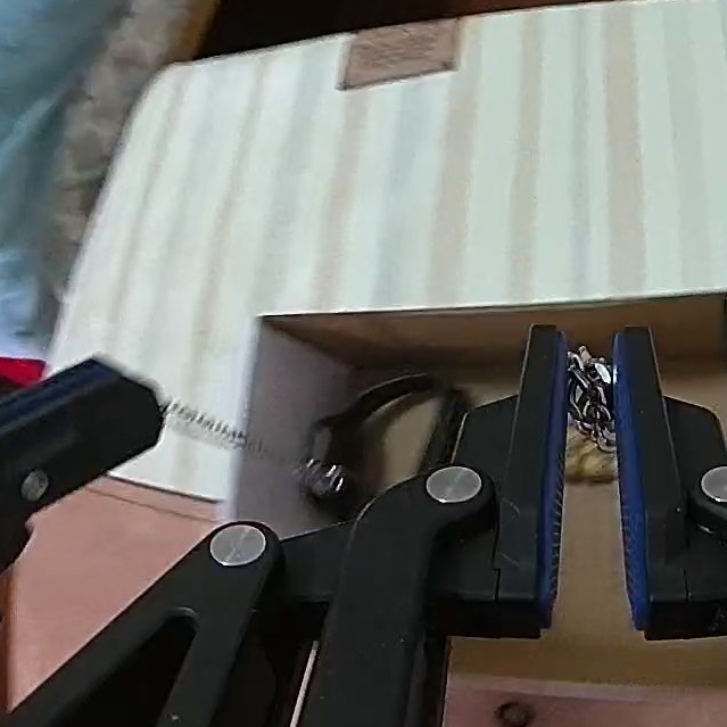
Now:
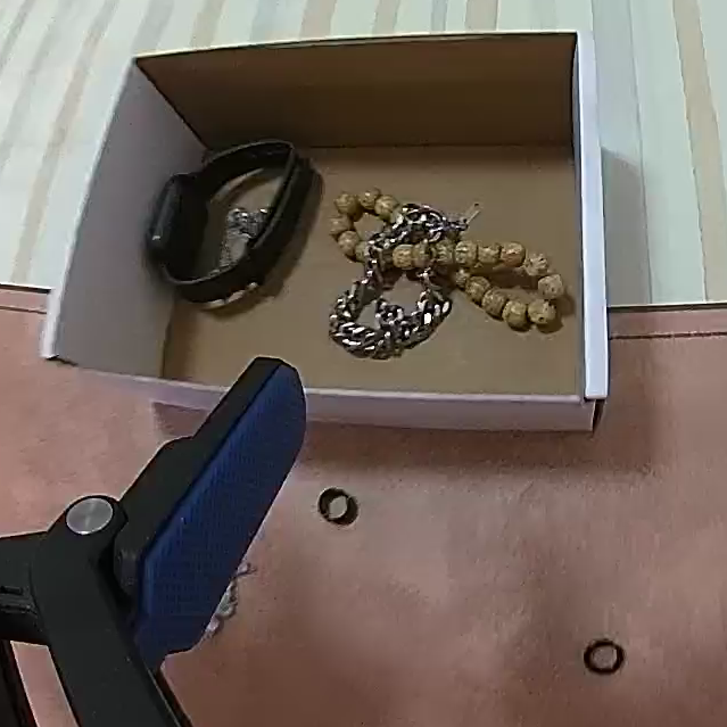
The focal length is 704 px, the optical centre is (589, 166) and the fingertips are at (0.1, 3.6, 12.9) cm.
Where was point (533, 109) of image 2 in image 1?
[687, 334]
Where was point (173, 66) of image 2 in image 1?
[303, 322]
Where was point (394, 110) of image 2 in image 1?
[541, 344]
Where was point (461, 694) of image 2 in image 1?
out of view
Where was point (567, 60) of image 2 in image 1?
[720, 309]
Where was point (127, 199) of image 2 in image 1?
[279, 437]
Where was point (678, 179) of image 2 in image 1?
out of view
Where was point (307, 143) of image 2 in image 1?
[453, 364]
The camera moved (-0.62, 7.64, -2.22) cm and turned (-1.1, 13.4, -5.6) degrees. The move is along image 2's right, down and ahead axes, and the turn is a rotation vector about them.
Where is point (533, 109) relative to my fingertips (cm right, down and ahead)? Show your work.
Same point in image 1: (687, 334)
Lens distortion: small
With the camera's turn undone = (687, 334) rotated by (1.1, -13.4, 5.6) degrees = (506, 320)
Shift in y = 320 - 109 = 211 px
Pixels from centre = 320 - 166 = 154 px
Depth = (focal length × move down - pixels from centre × move ahead) / shift = (704 × 7.64 - 154 × (-2.22)) / 211 = (5378.56 - (-341.88)) / 211 = 5720.44 / 211 = 27.1 cm
Right of the camera = (x - centre x) × depth / focal length = (533 - 589) × 27.1 / 704 = -2.2 cm
Down from the camera = (y - centre y) × depth / focal length = (109 - 166) × 27.1 / 704 = -2.2 cm
Offset = (right, down, depth) - fingertips = (-2.2, -2.2, 27.1) - (0.1, 3.6, 12.9) = (-2.3, -5.8, 14.2) cm
Would the fingertips close on that exact spot? no
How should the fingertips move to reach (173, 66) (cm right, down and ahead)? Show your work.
Same point in image 1: (303, 322)
Lens distortion: too large to triangulate
Depth by eye ≈ 23.0 cm
Right of the camera ≈ -15.7 cm
Down from the camera ≈ -3.8 cm
Offset = (right, down, depth) - fingertips = (-15.7, -3.8, 23.0) - (0.1, 3.6, 12.9) = (-15.8, -7.4, 10.1) cm
Would the fingertips close on that exact spot? no
